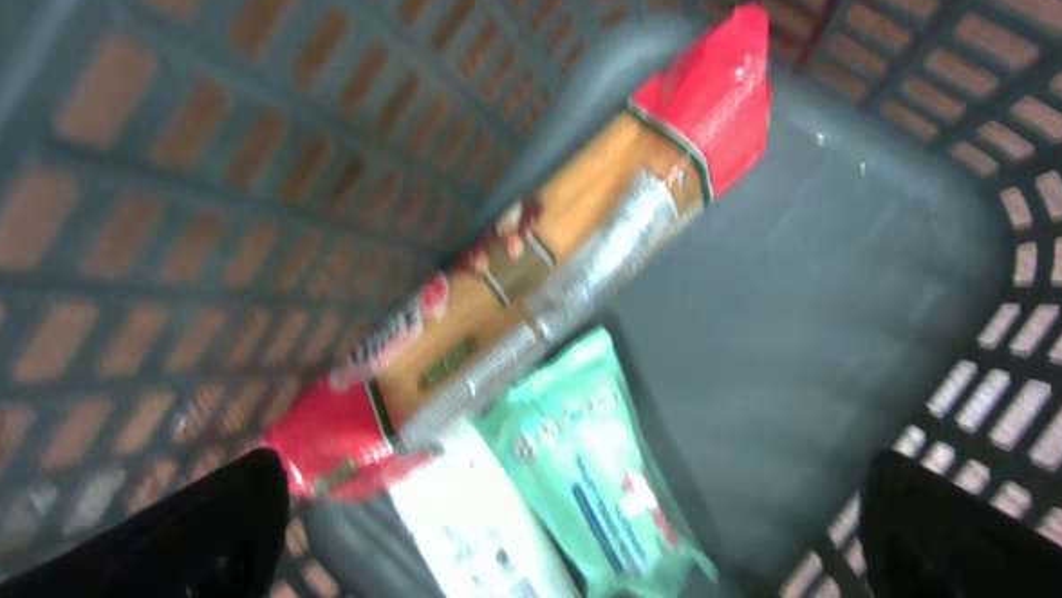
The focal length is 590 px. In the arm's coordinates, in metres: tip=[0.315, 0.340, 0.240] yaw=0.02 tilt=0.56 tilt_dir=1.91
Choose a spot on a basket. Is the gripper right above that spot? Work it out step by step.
Basket: pixel (275, 111)
Where the gripper would land: (643, 370)
Offset right in the image ≈ -0.100 m
Offset up in the image ≈ 0.088 m
Image right, in the arm's axes = (cos(yaw), sin(yaw)) = (cos(0.02), sin(0.02)) = (1.000, 0.020)
Image up, in the arm's axes = (-sin(yaw), cos(yaw)) = (-0.020, 1.000)
Move = offset right × image right + offset up × image up = -0.100 × (1.000, 0.020) + 0.088 × (-0.020, 1.000) = (-0.102, 0.086) m
Goal = tip + move = (0.315, 0.340) + (-0.102, 0.086) = (0.213, 0.426) m
Length of the move = √((-0.102)² + 0.086²) = 0.133 m
Lined up (within 0.02 m)? 0.133 ≥ 0.02, so no
